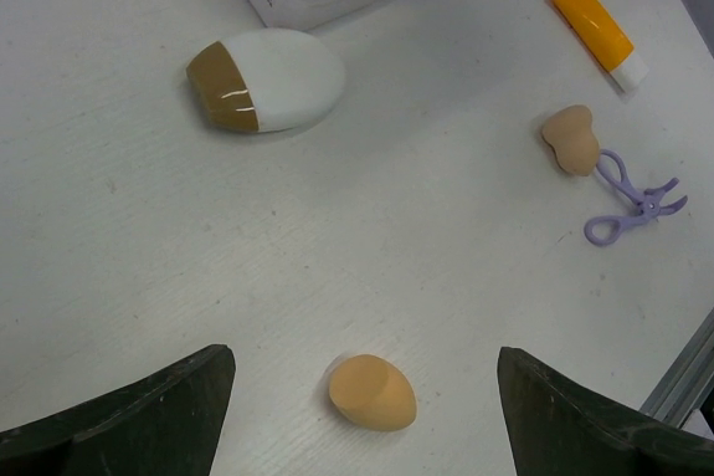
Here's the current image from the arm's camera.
In the OpenGL convention, where the camera looks down the negative z axis, which object has the more negative z value, the tube or the sponge?
Answer: the tube
Suppose the tube got nudged directly toward the sponge. Would it move to the left or right in the image?
Answer: left
Suppose the frame gets spun around a half turn. Would the tube then be to the right or left of the sponge?
Answer: left
With two side-by-side cameras at this spot, which would have the smaller pixel offset between views: the sponge or the tube?
Answer: the tube
Trimming the image from the bottom edge upward, which of the tube or the sponge stays visible longer?
Answer: the tube
